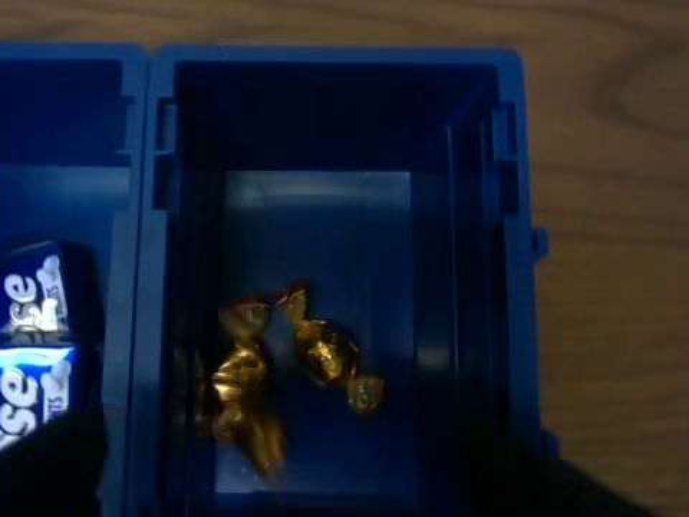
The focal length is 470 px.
**The blue three-compartment plastic tray at column 244, row 167 sideways from the fingers: how far? A rough figure will do.**
left: 19 millimeters

**I'm trying to aim at the gold foil-wrapped twist candy at column 247, row 428 — tell me the sideways and up/down shift. A rough figure will do.**
left: 15 millimeters / down: 67 millimeters

**How much more forward travel do the fingers need to be level with the blue three-compartment plastic tray at column 244, row 167? A rough figure will do.**
approx. 120 millimeters

**How far forward along the gripper's pointing direction does the gold foil-wrapped twist candy at column 247, row 428 sit relative to the gripper's fingertips? A rough figure will do.**
approx. 55 millimeters

